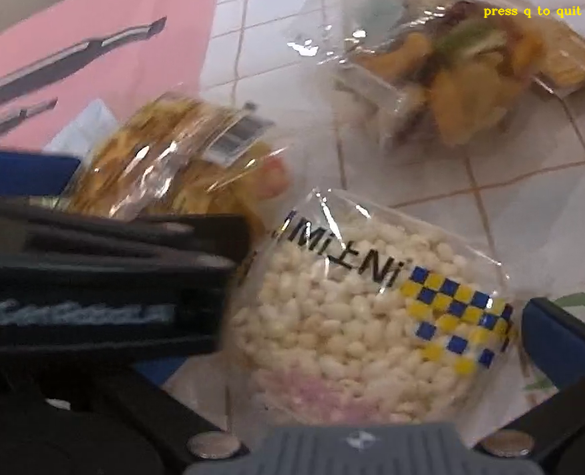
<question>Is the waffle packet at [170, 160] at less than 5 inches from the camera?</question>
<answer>no</answer>
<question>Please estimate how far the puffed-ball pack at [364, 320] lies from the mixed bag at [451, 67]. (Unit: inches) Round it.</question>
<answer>3 inches</answer>
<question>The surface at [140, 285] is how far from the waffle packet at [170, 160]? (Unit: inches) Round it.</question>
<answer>4 inches</answer>
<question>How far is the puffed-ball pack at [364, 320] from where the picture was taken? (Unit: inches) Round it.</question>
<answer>5 inches</answer>
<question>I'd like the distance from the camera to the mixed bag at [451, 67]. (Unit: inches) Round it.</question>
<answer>6 inches</answer>
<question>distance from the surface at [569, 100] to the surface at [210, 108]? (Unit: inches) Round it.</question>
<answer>6 inches</answer>
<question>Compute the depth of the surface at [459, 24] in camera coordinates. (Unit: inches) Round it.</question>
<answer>6 inches</answer>
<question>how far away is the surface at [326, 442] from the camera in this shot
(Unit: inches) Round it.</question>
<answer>2 inches</answer>
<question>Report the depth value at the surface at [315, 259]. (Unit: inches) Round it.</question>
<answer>5 inches</answer>
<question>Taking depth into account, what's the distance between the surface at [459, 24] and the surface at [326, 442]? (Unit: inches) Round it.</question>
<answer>5 inches</answer>
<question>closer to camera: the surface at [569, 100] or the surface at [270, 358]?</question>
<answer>the surface at [270, 358]</answer>
